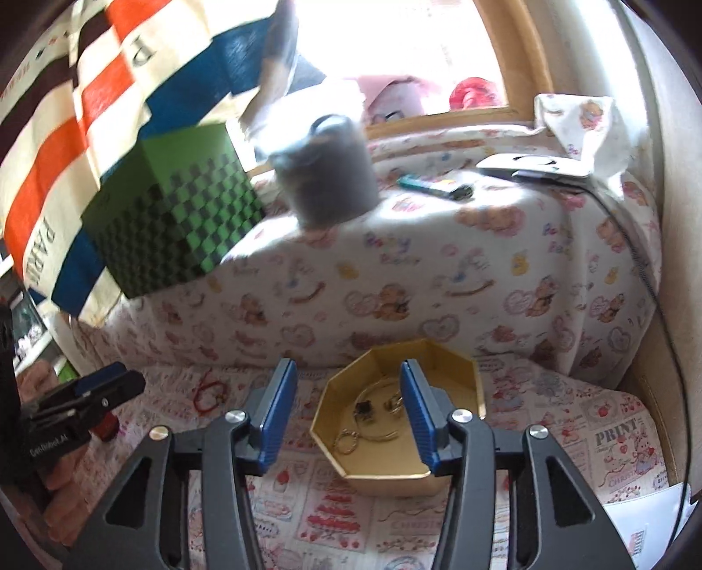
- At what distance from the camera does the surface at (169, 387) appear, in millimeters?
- It's about 314 mm away.
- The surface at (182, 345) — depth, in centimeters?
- 32 cm.
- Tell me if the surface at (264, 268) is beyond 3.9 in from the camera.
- Yes.
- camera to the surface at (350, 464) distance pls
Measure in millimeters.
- I'd say 178 mm.
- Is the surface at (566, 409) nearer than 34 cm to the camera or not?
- Yes.
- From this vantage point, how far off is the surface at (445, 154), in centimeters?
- I'd say 23 cm.
